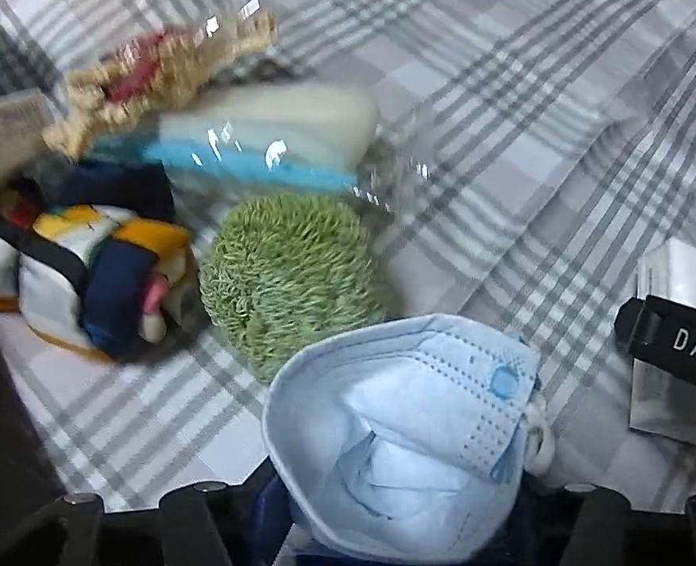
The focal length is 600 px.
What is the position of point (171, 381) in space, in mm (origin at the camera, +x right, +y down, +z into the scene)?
(-61, 33, 197)

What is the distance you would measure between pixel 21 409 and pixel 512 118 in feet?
0.812

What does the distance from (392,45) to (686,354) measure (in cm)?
22.5

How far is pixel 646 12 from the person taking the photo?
36.6 centimetres

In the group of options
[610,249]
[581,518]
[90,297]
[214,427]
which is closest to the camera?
[581,518]

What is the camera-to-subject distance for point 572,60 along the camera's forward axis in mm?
307

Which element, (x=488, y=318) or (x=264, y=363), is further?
(x=488, y=318)

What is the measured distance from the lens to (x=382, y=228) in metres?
0.234

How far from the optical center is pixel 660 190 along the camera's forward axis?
266mm

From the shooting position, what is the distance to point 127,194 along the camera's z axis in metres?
0.188

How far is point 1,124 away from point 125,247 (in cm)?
6.4

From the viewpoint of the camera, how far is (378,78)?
27.8cm

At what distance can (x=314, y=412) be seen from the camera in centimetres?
12.7

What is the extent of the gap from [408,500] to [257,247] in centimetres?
8.3

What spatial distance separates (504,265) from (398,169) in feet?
0.200

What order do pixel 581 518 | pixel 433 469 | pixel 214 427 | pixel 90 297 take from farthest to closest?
1. pixel 214 427
2. pixel 90 297
3. pixel 433 469
4. pixel 581 518

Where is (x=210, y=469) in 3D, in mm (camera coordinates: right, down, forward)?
(-46, 60, 185)

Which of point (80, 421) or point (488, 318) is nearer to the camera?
point (80, 421)

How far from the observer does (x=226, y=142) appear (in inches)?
7.71

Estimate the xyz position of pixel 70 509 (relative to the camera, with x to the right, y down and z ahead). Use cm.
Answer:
(-4.8, 3.7, 8.8)

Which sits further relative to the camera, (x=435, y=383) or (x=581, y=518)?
(x=435, y=383)

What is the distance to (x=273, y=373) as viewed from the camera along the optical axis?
6.77 inches

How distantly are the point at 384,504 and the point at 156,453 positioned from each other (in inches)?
3.86
